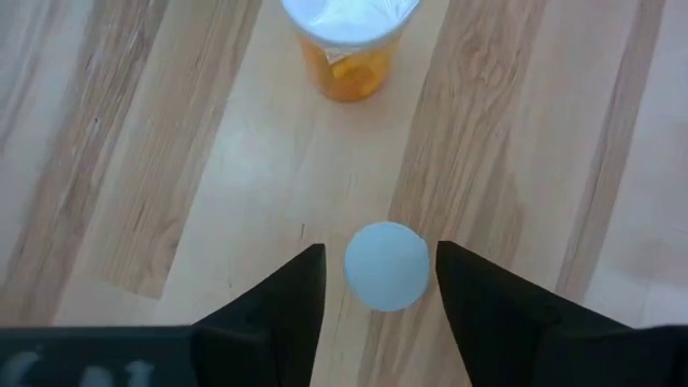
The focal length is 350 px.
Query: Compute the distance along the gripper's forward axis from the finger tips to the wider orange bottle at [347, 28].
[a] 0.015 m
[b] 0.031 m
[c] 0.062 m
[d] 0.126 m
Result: a
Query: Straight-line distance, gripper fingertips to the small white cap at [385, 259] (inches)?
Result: 0.4 in
